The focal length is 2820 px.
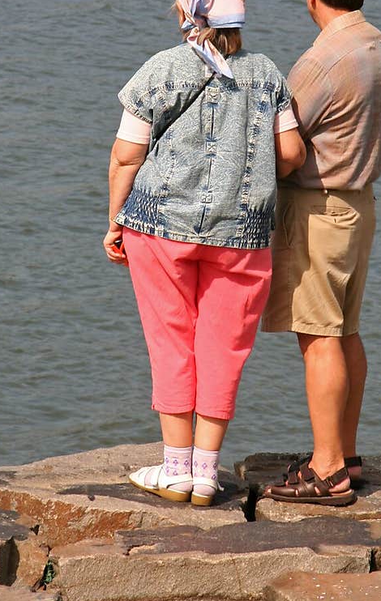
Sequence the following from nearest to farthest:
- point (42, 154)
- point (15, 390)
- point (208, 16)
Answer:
point (208, 16) → point (15, 390) → point (42, 154)

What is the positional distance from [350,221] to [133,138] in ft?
2.90

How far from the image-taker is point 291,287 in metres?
9.31

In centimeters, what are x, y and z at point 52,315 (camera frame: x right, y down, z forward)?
(-84, 9, 1718)

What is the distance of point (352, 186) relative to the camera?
30.0 feet

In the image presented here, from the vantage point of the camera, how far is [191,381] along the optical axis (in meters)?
9.21

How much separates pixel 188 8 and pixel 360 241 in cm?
118

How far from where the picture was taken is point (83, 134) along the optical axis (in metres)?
22.2

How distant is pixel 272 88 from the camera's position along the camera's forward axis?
28.7 ft

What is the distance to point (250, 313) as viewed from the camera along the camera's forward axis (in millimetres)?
9071

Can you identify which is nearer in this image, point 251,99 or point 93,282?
point 251,99

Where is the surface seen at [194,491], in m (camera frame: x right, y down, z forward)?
(0.01, 0.64, 9.39)

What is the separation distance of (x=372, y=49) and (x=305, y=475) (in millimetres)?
1520

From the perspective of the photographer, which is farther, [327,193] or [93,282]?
[93,282]

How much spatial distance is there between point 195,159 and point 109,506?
1.24m

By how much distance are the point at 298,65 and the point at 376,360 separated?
7.73 metres

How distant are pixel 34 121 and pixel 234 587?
1443cm

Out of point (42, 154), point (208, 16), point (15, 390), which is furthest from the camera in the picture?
point (42, 154)

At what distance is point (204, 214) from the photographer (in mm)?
8708

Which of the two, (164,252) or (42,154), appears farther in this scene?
(42,154)

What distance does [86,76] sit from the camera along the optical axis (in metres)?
24.6

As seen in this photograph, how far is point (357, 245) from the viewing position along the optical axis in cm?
929

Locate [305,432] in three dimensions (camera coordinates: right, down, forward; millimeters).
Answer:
(609, 704, 14960)
